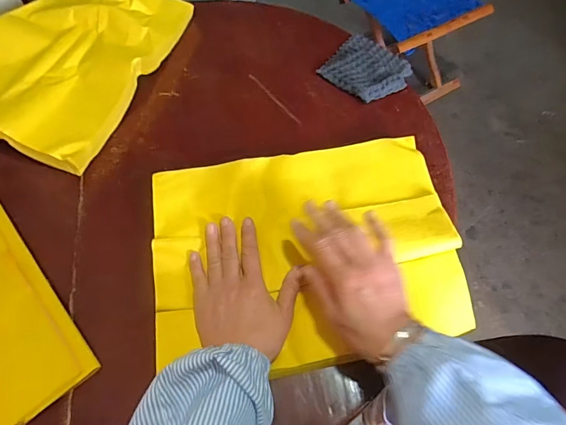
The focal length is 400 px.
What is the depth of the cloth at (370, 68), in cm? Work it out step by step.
Endpoints: (335, 51), (404, 89)
Physical size ≈ 12.7 cm
Apparent size = √((404 - 335)² + (89 - 51)²) = 79 px
Depth = focal length · physical size / apparent size = 400 · 12.7 / 79 = 64.3 cm
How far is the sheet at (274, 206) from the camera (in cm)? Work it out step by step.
Endpoints: (150, 245), (462, 245)
Physical size ≈ 37.7 cm
Apparent size = 462 - 150 = 312 px
Depth = focal length · physical size / apparent size = 400 · 37.7 / 312 = 48.3 cm
